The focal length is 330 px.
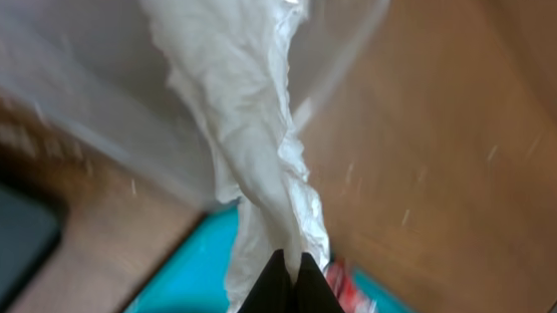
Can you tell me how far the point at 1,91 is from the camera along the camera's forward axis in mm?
242

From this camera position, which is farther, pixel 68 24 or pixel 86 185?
pixel 86 185

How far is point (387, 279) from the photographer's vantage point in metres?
0.384

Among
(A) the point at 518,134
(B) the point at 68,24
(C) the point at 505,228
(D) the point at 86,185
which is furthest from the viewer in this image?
(C) the point at 505,228

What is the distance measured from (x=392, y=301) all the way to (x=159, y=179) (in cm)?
29.5

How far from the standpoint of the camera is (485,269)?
430 millimetres

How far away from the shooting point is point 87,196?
0.273 m

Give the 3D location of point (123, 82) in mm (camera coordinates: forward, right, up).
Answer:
(261, -122, 58)

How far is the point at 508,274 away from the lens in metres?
0.446

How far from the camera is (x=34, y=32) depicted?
0.782ft

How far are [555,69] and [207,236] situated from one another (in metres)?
0.448

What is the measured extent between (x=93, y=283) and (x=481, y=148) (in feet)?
1.417

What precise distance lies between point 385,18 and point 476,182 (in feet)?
0.759

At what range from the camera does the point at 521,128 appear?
1.282ft

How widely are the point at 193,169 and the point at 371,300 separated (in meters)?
0.246

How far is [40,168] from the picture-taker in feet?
0.851

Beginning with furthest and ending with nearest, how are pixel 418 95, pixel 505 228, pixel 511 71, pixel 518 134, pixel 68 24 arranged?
pixel 505 228 → pixel 518 134 → pixel 511 71 → pixel 418 95 → pixel 68 24

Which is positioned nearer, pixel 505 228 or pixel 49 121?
pixel 49 121

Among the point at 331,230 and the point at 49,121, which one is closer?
the point at 49,121

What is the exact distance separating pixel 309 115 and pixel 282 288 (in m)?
0.252

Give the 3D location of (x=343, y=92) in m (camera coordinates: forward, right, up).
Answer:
(0.316, 0.064, 0.062)

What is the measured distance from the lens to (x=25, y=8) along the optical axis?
0.766 ft

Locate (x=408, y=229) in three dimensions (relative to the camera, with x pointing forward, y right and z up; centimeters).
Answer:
(37.6, 15.3, -8.5)
